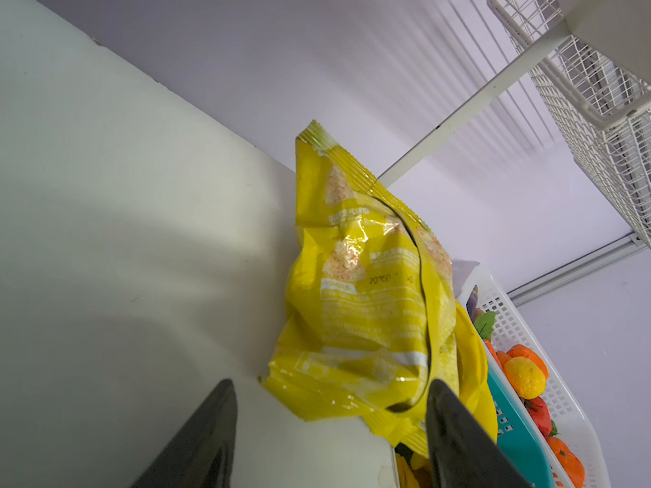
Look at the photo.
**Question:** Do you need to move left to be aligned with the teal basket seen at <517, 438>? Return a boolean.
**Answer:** false

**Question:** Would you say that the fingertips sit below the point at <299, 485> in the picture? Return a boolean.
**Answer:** false

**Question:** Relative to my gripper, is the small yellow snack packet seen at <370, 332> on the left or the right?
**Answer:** right

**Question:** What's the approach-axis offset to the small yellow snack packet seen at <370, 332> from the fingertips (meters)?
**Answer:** 0.026 m

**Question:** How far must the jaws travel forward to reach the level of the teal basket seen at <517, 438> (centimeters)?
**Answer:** 17.7 cm

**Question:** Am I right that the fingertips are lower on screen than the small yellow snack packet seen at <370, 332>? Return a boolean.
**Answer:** true

